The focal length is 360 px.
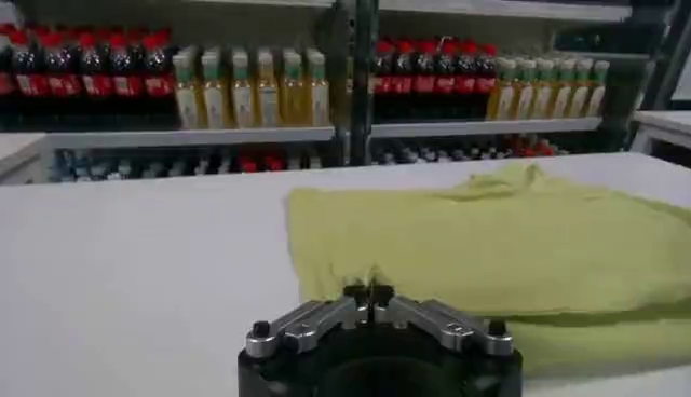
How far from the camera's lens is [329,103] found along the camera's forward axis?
3.518 ft

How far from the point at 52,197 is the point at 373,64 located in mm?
754

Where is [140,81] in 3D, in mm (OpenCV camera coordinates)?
(-537, -318, 924)

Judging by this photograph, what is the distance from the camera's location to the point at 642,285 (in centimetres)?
31.9

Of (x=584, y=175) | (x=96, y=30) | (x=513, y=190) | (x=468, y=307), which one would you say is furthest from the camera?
(x=96, y=30)

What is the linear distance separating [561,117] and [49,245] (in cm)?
144.8

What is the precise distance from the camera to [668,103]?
84.90 inches

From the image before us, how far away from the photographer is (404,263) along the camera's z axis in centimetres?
35.6

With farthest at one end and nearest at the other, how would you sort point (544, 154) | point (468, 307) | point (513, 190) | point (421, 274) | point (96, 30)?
point (544, 154) → point (96, 30) → point (513, 190) → point (421, 274) → point (468, 307)

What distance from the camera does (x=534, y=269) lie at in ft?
1.127

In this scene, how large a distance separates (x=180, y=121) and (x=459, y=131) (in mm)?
859

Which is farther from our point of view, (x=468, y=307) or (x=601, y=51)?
(x=601, y=51)

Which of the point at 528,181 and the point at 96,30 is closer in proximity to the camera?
the point at 528,181

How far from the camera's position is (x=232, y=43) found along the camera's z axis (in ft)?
3.965

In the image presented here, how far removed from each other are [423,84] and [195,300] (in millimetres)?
998

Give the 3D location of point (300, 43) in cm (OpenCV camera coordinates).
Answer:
(-16.2, -56.3, 125.3)

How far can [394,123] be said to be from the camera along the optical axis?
1119 mm

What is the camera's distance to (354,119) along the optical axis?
3.232 feet

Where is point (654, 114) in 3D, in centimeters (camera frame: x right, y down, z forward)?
(97.6, -28.0, 112.0)

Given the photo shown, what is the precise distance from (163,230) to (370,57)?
723 millimetres

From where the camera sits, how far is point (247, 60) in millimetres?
1002

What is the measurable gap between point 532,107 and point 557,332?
1.150 metres
